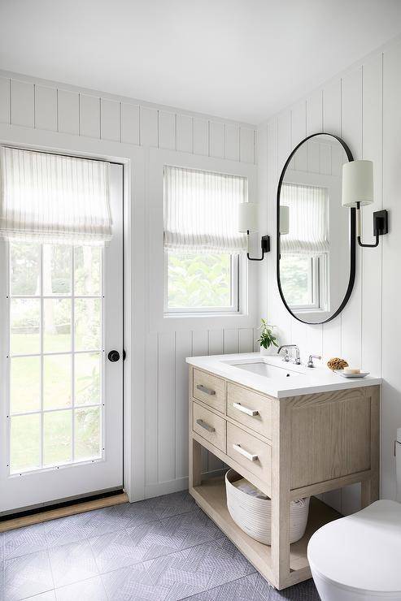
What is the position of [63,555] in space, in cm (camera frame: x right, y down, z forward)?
(-68, 126, 201)

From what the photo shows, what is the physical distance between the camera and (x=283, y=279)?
2582mm

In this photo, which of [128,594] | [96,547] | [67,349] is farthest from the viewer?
[67,349]

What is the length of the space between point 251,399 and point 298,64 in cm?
174

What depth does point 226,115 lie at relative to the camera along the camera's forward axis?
2727mm

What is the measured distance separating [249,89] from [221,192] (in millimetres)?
655

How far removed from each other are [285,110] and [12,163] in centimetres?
169

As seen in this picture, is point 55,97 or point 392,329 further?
point 55,97

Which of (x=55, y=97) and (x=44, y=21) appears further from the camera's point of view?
(x=55, y=97)

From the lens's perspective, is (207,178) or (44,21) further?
(207,178)

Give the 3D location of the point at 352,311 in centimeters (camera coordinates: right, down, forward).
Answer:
(80, 6, 213)

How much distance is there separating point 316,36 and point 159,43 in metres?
0.73

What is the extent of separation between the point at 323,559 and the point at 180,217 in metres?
1.99

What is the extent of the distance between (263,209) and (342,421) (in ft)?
5.08

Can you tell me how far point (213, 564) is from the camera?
1951 mm

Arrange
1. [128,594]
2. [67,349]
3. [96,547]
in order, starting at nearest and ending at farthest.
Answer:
[128,594], [96,547], [67,349]

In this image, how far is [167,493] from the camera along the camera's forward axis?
2635 mm

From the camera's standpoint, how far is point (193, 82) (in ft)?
7.57

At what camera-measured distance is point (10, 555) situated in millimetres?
2004

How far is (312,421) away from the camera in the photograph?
5.96 feet

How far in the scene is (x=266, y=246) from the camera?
9.08 feet

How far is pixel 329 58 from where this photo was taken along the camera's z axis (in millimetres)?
2068

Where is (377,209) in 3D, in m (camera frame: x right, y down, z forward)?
(0.86, -0.44, 1.98)
